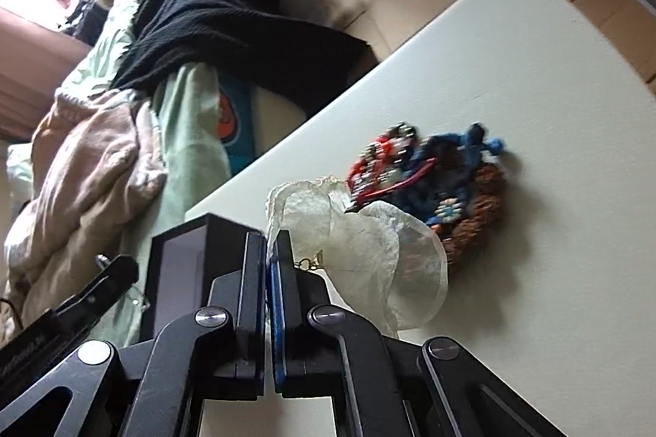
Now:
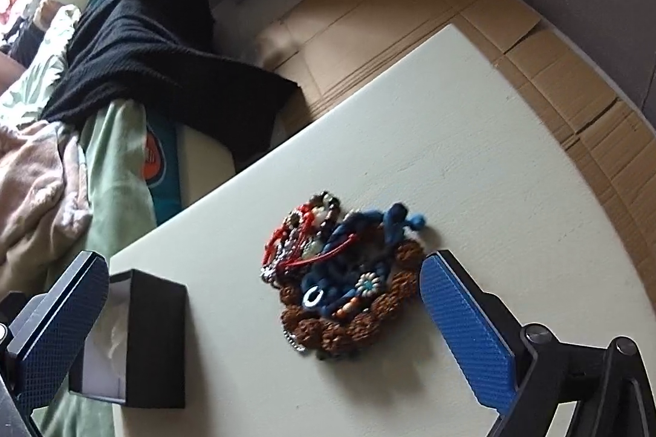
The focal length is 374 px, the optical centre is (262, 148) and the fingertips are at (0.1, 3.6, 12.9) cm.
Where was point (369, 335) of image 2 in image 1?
[452, 263]
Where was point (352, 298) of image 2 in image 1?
[433, 225]
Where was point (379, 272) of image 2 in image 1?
[461, 197]
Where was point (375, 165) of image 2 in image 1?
[450, 96]
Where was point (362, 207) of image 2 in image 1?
[440, 132]
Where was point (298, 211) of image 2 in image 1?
[375, 142]
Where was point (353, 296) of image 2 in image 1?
[434, 223]
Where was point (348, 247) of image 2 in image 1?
[428, 172]
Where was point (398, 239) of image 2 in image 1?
[477, 163]
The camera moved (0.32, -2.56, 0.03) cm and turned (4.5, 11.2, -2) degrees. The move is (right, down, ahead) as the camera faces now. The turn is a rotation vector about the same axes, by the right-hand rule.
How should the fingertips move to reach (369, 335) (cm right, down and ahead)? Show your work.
Match in image 1: (452, 263)
Lens distortion: too large to triangulate
Depth by eye ≈ 17.5 cm
Right of the camera ≈ 5.7 cm
Down from the camera ≈ 9.9 cm
From the fingertips = (right, down, depth) - fingertips = (5.7, 9.9, 17.5) - (0.1, 3.6, 12.9) = (5.6, 6.3, 4.6) cm
If I closed now, would that point be between the fingertips? no
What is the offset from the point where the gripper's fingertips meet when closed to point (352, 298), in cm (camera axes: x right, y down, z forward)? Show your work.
Match in image 1: (433, 225)
Lens distortion: too large to triangulate
Depth by eye ≈ 19.6 cm
Right of the camera ≈ 5.1 cm
Down from the camera ≈ 8.5 cm
From the fingertips = (right, down, depth) - fingertips = (5.1, 8.5, 19.6) - (0.1, 3.6, 12.9) = (5.0, 4.9, 6.7) cm
If I closed now, would that point be between the fingertips? no
